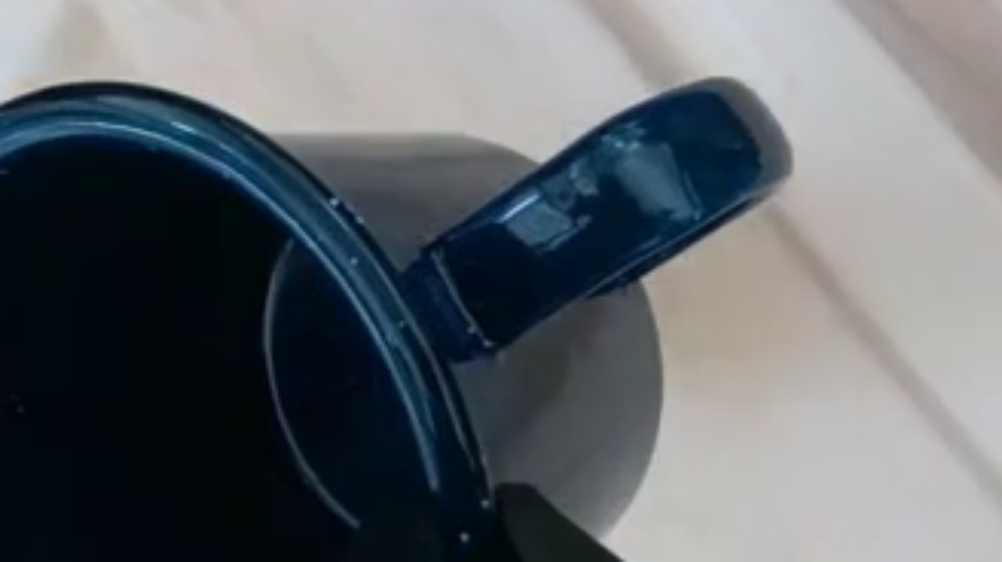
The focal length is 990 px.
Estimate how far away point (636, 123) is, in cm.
10.5
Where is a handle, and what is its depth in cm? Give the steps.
Position in the image: (682, 160)
Endpoints: (557, 156), (635, 280)
Size in the image = √((635 − 557)² + (280 − 156)²) = 146 px
Actual size ≈ 1.6 cm
Distance = focal length × actual size ÷ size in the image = 990 × 1.6 ÷ 146 = 10.8 cm
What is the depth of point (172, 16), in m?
0.359
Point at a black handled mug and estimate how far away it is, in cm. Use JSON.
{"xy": [233, 340], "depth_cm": 17.3}
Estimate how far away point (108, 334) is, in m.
0.158
